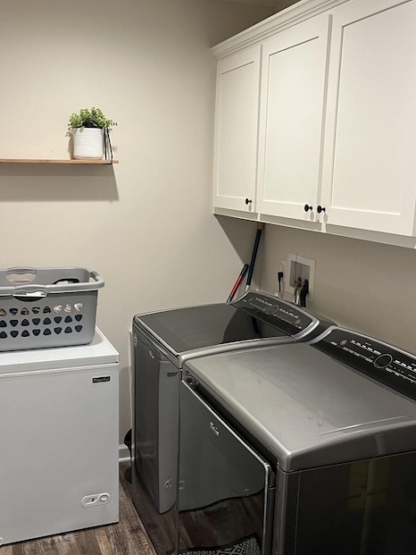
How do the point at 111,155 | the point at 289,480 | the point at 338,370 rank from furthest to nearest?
the point at 111,155 → the point at 338,370 → the point at 289,480

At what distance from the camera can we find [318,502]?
4.86ft

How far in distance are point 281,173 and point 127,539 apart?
5.44 ft

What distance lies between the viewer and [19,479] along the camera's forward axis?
241 centimetres

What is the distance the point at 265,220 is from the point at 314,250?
31cm

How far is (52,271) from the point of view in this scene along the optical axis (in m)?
2.79

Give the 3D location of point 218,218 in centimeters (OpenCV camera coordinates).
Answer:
(5, -31, 316)

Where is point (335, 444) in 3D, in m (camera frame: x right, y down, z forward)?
(0.31, 0.41, 1.46)

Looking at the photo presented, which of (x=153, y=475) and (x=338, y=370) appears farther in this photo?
(x=153, y=475)

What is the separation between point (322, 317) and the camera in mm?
2396

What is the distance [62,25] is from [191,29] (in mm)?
623

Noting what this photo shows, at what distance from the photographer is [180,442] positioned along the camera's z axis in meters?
2.16

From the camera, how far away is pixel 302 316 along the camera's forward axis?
7.94 feet

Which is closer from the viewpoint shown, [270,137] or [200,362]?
[200,362]

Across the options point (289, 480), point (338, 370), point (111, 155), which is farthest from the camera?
point (111, 155)

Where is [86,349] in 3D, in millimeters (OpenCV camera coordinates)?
(-520, 308, 2539)

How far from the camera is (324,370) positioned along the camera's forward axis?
1.94 meters

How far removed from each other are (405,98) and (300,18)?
0.68 m

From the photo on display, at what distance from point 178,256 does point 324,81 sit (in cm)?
129

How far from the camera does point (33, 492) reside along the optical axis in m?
2.45

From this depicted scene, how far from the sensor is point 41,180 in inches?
111

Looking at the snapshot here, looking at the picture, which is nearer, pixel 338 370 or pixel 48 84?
pixel 338 370

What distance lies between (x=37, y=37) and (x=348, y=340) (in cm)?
189
